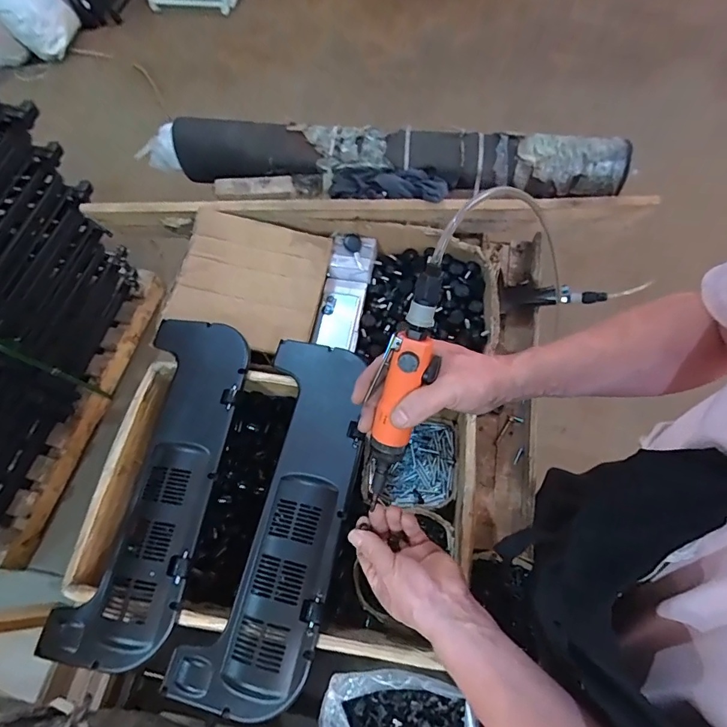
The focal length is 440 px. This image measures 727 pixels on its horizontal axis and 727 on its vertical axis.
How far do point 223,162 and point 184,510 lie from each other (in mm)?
743

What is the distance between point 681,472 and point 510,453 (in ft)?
1.77

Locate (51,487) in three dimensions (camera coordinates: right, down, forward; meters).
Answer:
(-1.028, 0.409, 1.464)

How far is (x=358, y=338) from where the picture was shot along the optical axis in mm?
843

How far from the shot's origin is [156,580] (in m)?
0.56

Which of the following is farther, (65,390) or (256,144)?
(65,390)

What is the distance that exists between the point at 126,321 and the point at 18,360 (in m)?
0.51

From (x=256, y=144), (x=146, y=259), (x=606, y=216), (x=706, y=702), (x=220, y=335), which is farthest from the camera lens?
(x=146, y=259)

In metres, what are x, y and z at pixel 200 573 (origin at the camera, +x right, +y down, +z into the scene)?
(-0.254, 0.327, 0.691)

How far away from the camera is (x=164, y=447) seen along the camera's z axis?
2.109ft

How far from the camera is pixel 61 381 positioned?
1.39 metres

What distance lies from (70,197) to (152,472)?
119.5 cm

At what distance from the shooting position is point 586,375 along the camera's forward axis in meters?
0.45

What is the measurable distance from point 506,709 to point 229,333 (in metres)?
0.59

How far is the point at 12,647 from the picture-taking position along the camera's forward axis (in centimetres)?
95.6

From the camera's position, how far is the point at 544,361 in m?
0.44

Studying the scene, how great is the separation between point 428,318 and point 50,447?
1548 millimetres

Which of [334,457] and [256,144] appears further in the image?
[256,144]

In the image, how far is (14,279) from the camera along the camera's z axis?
1.50 metres

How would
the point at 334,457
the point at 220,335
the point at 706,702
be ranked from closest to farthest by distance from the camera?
the point at 706,702
the point at 334,457
the point at 220,335

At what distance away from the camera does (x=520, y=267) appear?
101.6 centimetres

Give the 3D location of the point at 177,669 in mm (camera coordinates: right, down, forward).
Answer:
(-224, 367, 534)

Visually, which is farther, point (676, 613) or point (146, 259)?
point (146, 259)
